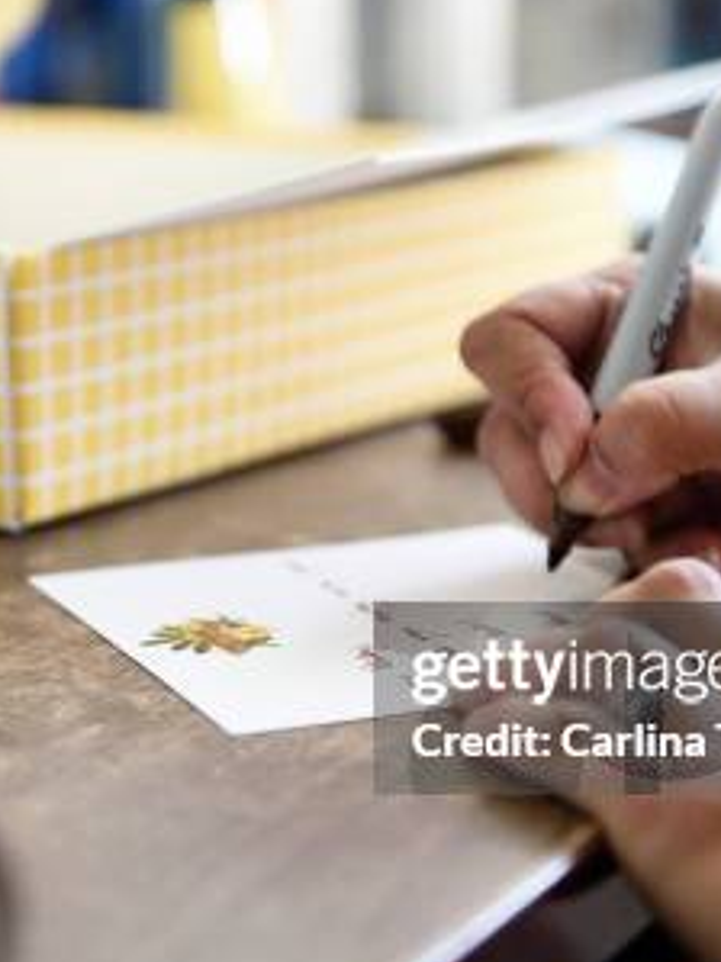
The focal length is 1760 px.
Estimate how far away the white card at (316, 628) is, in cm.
65.0
